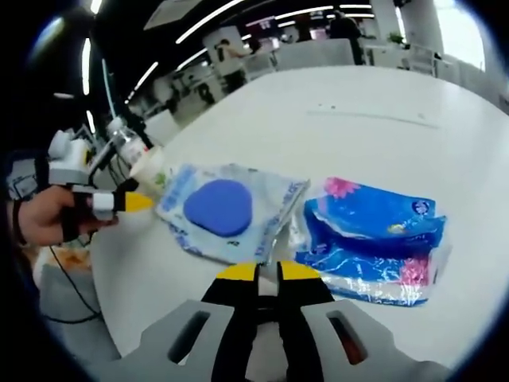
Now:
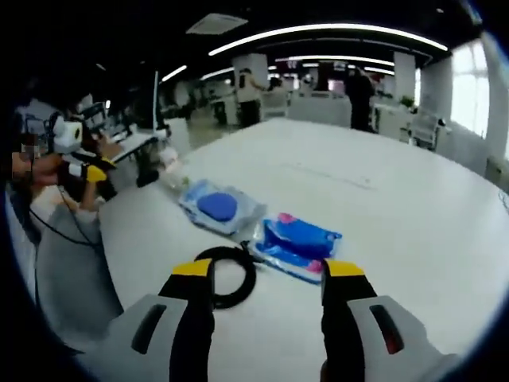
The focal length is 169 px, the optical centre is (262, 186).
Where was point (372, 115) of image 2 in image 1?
[365, 56]
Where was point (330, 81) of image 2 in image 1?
[312, 31]
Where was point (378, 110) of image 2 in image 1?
[370, 50]
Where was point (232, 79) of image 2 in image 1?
[208, 59]
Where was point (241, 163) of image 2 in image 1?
[240, 128]
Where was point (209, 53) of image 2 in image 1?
[176, 42]
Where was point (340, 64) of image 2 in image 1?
[317, 12]
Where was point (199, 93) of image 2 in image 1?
[179, 83]
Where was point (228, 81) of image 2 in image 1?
[205, 63]
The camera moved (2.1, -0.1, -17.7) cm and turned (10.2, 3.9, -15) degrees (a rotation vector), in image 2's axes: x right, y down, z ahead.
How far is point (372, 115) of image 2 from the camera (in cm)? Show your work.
Same point in image 1: (365, 56)
Lens distortion: too large to triangulate
Estimated depth ≈ 216.7 cm
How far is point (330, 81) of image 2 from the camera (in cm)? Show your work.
Same point in image 1: (312, 31)
Lens distortion: too large to triangulate
Estimated depth ≈ 259.2 cm
